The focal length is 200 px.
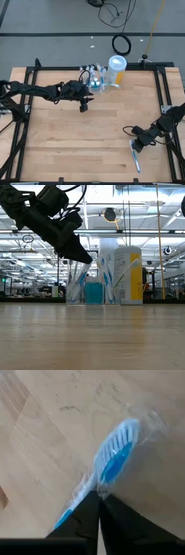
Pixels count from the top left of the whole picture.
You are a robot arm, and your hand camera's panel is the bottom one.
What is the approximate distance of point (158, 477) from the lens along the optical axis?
0.091 metres

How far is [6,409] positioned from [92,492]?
9.5 centimetres

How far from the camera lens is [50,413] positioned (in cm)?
11.9

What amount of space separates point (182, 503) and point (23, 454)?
111mm

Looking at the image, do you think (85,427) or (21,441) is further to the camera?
(21,441)

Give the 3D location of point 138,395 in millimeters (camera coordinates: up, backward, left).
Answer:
(30, -88, -20)

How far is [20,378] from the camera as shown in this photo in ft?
0.417

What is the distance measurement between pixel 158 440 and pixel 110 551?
0.053m

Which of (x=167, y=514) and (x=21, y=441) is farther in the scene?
(x=21, y=441)

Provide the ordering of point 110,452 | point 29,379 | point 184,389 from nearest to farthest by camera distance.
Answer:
point 184,389 < point 110,452 < point 29,379

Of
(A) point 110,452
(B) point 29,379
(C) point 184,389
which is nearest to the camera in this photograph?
(C) point 184,389

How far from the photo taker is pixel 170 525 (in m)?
0.093

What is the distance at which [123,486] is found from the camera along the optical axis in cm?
10.3

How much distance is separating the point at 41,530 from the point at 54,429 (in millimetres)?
85

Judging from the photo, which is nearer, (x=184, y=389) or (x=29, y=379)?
(x=184, y=389)

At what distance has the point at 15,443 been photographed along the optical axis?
0.484ft

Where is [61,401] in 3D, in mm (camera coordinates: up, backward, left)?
(35, -113, 18)

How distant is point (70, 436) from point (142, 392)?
47mm

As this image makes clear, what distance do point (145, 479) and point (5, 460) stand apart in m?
0.119

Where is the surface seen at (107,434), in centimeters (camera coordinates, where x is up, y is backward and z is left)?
(1.4, -10.0, -0.8)

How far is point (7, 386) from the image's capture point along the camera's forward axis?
13.7 cm

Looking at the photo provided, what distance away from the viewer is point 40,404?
123 mm

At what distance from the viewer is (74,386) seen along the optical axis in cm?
10.5
